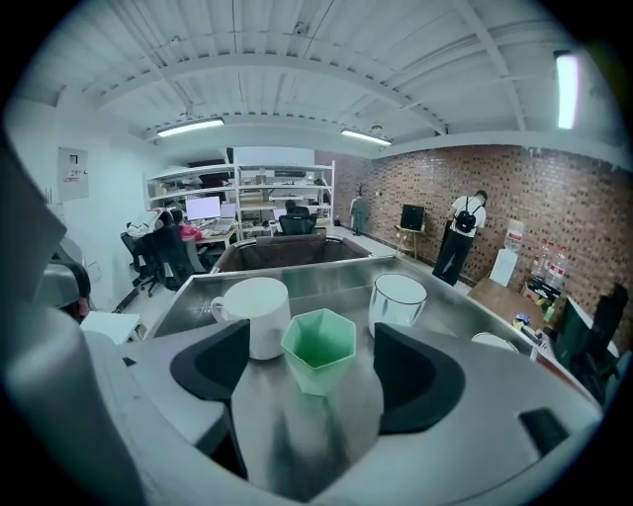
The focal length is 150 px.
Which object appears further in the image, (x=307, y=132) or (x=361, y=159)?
(x=361, y=159)

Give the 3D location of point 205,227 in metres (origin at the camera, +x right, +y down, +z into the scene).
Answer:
(-1.661, -0.363, 2.041)

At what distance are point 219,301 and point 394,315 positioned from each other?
9.27 inches

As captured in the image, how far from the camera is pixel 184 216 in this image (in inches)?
86.35

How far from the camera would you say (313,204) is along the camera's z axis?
3.164 metres

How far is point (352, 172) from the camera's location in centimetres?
495.2

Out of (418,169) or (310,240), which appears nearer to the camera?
(310,240)

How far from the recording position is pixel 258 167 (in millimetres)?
2631

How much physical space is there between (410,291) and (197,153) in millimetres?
4728

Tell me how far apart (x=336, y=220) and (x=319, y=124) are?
3.937 meters

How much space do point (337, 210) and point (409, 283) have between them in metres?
6.456

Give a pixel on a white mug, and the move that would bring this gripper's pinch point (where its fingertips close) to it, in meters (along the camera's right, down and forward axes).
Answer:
(255, 313), offset (-0.056, 0.019, 0.051)

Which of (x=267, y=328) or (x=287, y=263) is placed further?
(x=287, y=263)

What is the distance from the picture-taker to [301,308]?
283 mm

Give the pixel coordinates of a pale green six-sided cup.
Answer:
(318,350)

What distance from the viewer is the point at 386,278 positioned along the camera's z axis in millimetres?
222

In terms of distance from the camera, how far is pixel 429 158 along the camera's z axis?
232.4cm

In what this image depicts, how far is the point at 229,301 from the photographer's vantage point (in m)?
0.170

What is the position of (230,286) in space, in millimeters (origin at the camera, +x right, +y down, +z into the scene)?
(-153, 67, 260)
